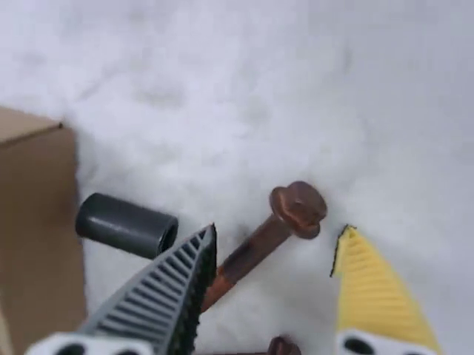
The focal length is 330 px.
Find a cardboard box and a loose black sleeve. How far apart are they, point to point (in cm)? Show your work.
Cardboard box: pixel (33, 222), depth ≈ 13.3 cm
Loose black sleeve: pixel (126, 225), depth ≈ 14.2 cm
Difference across the image ≈ 3.4 cm
Depth difference = 14.2 - 13.3 = 0.9 cm
Distance = sqrt(difference across the image^2 + depth difference^2) = sqrt(3.4^2 + 0.9^2) = 3.5 cm
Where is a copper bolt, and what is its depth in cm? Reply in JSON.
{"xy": [259, 248], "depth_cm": 13.4}
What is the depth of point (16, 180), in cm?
12.2
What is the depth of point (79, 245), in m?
0.167
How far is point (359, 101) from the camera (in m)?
0.119
